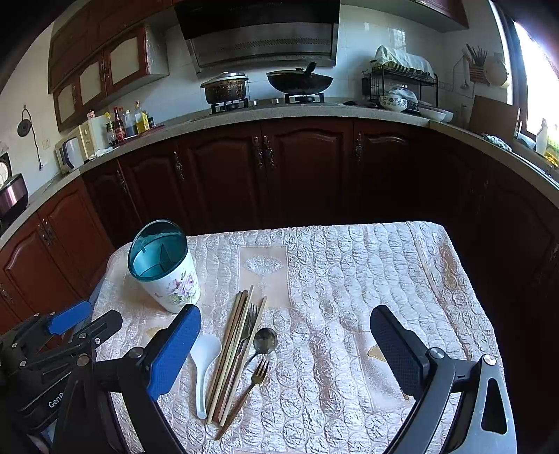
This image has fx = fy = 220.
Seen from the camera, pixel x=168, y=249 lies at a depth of 38 cm.
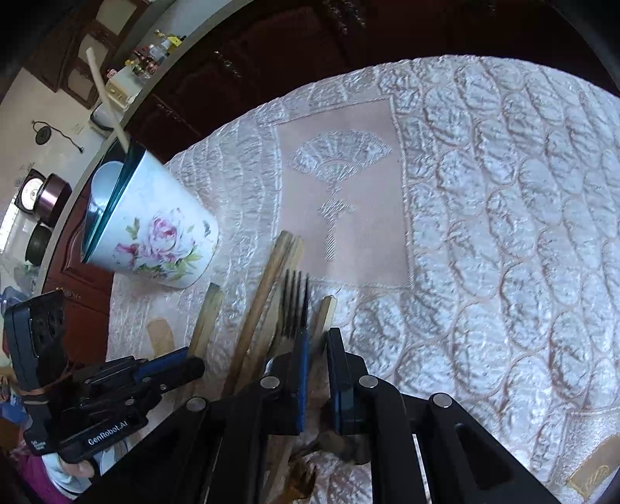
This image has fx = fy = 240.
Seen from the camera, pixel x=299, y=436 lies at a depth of 12 cm.
